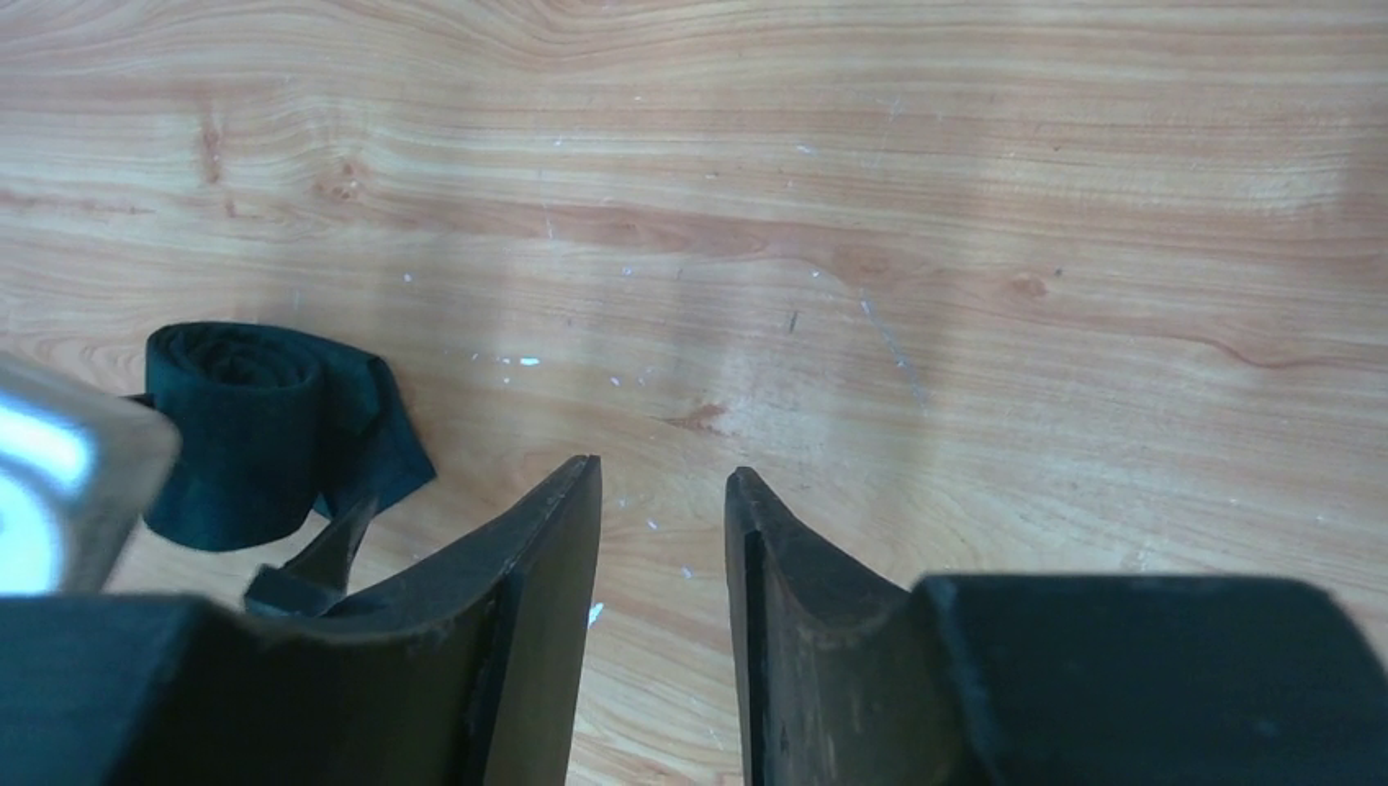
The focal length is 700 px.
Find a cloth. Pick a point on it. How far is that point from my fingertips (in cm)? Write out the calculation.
Where the fingertips would meet: at (658, 474), depth ≈ 14.9 cm
Cloth: at (282, 405), depth ≈ 26.2 cm
Ahead = object depth - fingertip depth = 26.2 - 14.9 = 11.3 cm
Right of the fingertips ≈ -14.6 cm
Down from the fingertips ≈ -1.2 cm
Straight-line distance = √(ahead² + right² + down²) = √(11.3² + (-14.6)² + (-1.2)²) = 18.5 cm
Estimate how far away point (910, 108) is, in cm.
21.5
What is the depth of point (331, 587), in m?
0.213
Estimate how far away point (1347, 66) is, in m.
0.175
